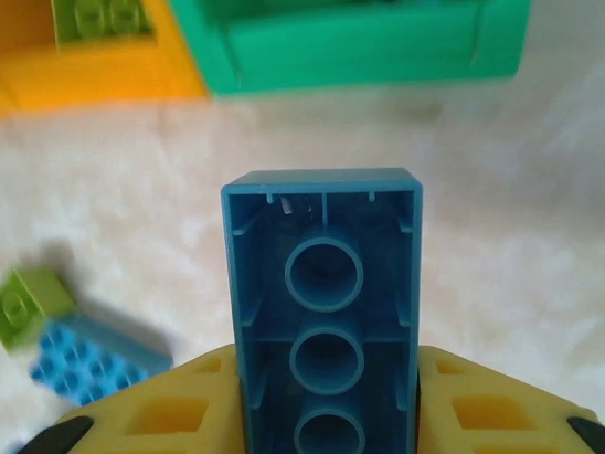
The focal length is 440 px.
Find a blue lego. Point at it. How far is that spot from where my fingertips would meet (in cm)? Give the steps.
Where the fingertips would meet: at (332, 371), depth ≈ 9.3 cm
Blue lego: at (354, 274), depth ≈ 8.1 cm
Ahead = object depth - fingertip depth = 8.1 - 9.3 = -1.2 cm
Right of the fingertips ≈ 0.4 cm
Down from the fingertips ≈ -2.3 cm
Straight-line distance = sqrt(ahead^2 + right^2 + down^2) = sqrt((-1.2)^2 + 0.4^2 + (-2.3)^2) = 2.6 cm
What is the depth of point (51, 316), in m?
0.214
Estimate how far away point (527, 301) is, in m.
0.173
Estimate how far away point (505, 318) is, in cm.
17.5
